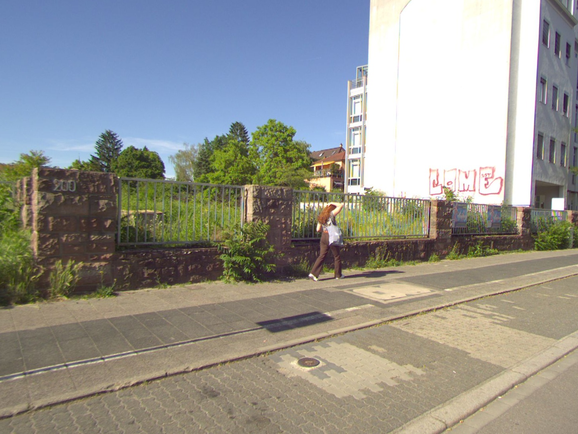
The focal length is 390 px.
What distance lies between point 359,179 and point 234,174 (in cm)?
2322

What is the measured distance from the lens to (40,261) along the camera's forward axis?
5720mm

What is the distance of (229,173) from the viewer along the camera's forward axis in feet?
205

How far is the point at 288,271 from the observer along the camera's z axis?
844 cm

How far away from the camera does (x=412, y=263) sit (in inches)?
429

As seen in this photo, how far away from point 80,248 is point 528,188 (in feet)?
87.7

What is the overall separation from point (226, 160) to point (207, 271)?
186 feet

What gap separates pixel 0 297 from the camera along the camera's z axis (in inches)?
213

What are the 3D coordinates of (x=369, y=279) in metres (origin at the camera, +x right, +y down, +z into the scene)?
(1.66, 1.24, 8.06)

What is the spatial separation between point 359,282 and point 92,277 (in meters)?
4.67

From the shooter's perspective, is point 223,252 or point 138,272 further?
point 223,252

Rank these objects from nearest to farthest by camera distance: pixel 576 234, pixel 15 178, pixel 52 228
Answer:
pixel 52 228 → pixel 576 234 → pixel 15 178

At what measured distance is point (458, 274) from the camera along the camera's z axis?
30.2ft

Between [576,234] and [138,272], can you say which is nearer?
[138,272]

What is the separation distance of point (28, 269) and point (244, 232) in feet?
11.9

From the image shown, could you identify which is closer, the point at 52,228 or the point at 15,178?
the point at 52,228

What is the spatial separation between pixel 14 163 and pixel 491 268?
26094 mm

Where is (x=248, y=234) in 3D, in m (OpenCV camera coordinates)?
(-0.80, 0.34, 7.83)

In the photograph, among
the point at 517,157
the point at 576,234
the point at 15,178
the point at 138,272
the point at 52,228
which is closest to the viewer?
the point at 52,228

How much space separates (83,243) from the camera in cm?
606

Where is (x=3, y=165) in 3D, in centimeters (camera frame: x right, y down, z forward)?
(-1603, -277, 2292)

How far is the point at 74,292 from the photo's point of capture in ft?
19.5

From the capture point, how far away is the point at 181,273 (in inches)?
275
